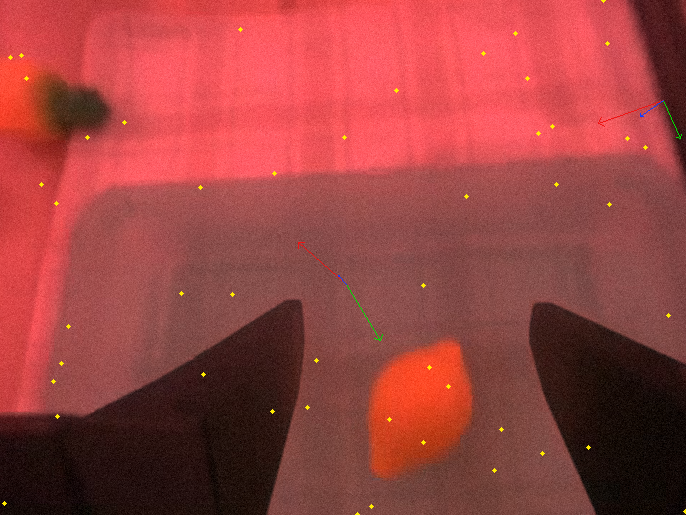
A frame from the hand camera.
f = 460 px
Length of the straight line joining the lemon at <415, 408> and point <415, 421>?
6 mm
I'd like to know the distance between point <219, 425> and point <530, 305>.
210 mm
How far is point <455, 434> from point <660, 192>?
177 mm
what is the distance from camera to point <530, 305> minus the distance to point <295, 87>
-57 mm
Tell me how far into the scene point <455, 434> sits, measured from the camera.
201 mm
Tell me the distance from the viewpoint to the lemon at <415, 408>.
197 mm
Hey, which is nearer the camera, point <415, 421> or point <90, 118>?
point <415, 421>
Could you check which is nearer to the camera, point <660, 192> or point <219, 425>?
point <219, 425>
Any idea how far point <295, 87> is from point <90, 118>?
126 mm
